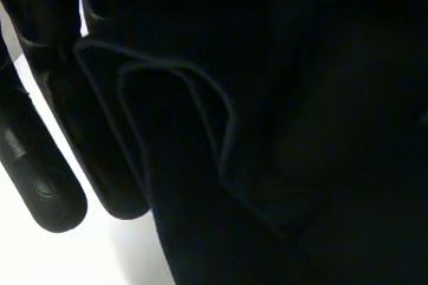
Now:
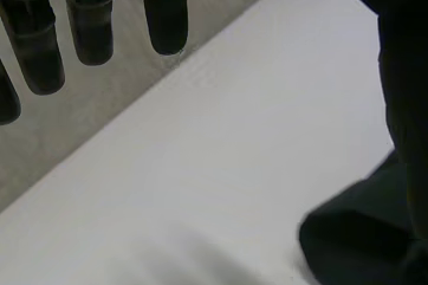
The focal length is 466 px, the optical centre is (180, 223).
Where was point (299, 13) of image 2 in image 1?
out of view
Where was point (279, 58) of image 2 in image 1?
out of view
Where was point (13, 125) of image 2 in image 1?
out of view
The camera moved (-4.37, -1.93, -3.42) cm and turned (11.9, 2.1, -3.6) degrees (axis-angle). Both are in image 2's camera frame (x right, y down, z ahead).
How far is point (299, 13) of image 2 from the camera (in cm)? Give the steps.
In image 1: out of view, so can't triangulate
Depth by eye ~ 55.2 cm
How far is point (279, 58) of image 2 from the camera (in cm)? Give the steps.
In image 1: out of view, so can't triangulate
Depth by eye ~ 49.4 cm
